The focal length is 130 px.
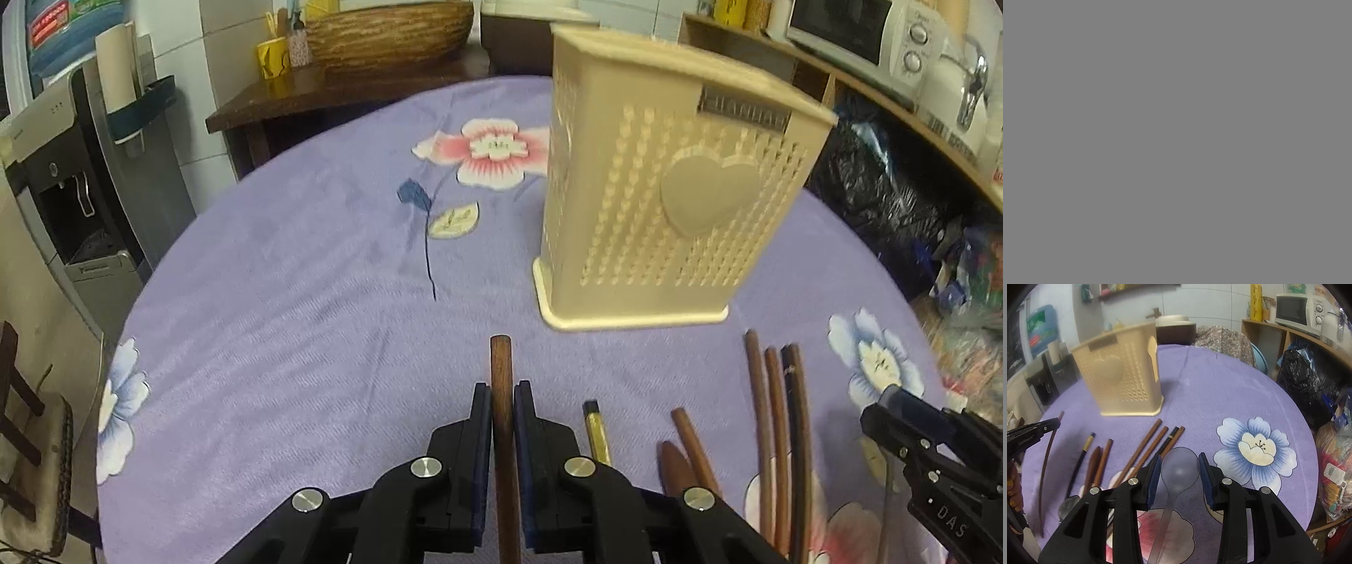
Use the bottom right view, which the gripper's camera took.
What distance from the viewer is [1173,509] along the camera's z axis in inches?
4.88

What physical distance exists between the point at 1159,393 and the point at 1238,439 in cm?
15.8

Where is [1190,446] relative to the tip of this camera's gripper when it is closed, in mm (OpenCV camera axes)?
(15, -3, 54)

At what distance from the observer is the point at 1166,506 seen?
0.128 metres

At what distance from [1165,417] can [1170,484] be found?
0.138 m

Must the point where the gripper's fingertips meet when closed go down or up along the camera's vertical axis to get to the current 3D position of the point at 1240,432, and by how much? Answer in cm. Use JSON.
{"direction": "up", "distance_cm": 2.2}

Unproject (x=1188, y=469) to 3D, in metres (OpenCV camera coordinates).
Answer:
(0.007, 0.039, 0.106)

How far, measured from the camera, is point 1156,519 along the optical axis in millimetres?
116

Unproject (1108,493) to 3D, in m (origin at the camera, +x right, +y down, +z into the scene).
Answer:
(-0.045, 0.045, 0.066)

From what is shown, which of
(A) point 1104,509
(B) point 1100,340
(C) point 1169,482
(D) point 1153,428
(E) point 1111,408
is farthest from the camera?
(E) point 1111,408

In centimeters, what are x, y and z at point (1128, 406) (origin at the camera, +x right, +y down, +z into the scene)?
(-9.2, -3.0, 22.4)

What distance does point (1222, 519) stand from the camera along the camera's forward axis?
11.0cm

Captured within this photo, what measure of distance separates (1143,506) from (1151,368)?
0.567 feet

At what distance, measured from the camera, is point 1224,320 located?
858 mm

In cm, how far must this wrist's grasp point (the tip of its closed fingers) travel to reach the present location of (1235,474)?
7.7

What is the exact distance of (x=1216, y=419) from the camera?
21.5 cm

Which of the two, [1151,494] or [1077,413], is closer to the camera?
[1151,494]

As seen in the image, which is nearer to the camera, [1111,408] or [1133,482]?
[1133,482]

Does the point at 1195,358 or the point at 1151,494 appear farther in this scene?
the point at 1195,358

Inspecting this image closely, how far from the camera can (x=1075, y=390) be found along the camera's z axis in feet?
1.192

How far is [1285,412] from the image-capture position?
0.214 m

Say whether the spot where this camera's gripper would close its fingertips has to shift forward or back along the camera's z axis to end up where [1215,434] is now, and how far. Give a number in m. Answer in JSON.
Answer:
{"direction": "forward", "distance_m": 0.067}

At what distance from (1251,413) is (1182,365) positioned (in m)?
0.258

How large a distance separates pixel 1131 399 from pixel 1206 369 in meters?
0.237

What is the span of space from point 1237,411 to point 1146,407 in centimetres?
16.2

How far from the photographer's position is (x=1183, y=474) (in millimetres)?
104

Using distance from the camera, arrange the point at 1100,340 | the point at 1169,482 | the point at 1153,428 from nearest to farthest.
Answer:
the point at 1169,482 < the point at 1100,340 < the point at 1153,428
